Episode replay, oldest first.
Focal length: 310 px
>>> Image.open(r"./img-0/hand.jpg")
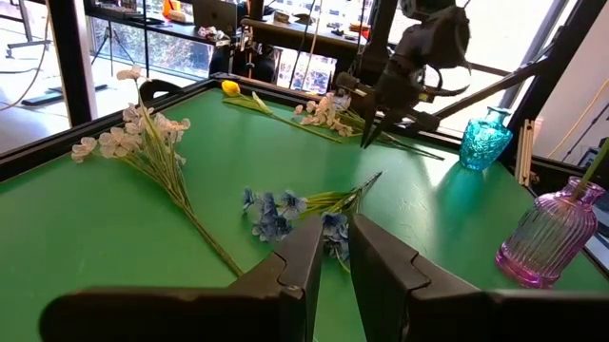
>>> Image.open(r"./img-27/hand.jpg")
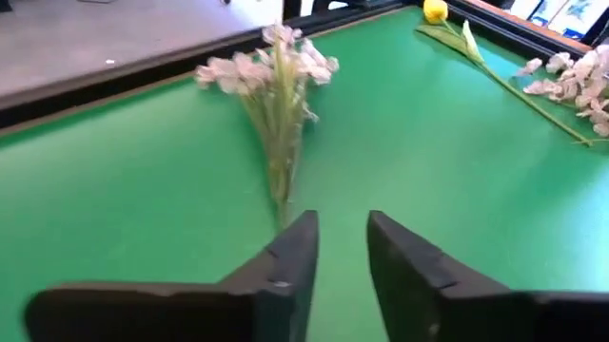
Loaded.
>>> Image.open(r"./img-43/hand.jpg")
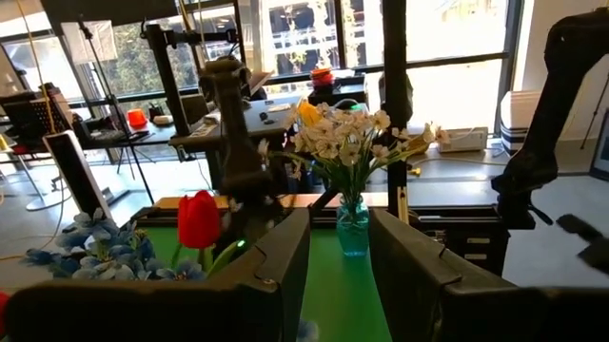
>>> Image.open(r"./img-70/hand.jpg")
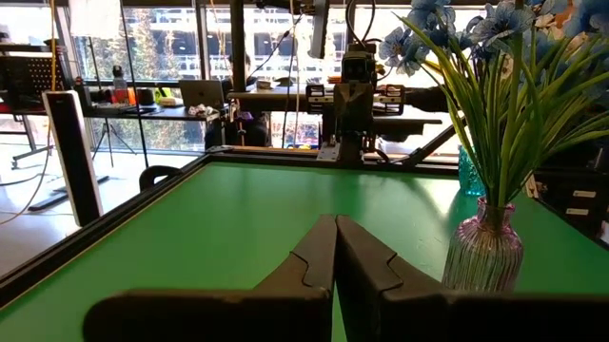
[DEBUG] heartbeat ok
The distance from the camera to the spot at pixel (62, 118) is 203.9 cm.
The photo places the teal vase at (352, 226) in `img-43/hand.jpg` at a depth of 62.9 cm.
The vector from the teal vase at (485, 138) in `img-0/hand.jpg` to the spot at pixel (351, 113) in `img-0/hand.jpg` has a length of 28.5 cm.
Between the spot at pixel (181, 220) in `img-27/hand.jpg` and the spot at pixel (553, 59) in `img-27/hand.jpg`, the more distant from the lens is the spot at pixel (553, 59) in `img-27/hand.jpg`.
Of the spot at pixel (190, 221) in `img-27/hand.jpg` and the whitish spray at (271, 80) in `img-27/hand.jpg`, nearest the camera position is the spot at pixel (190, 221) in `img-27/hand.jpg`.
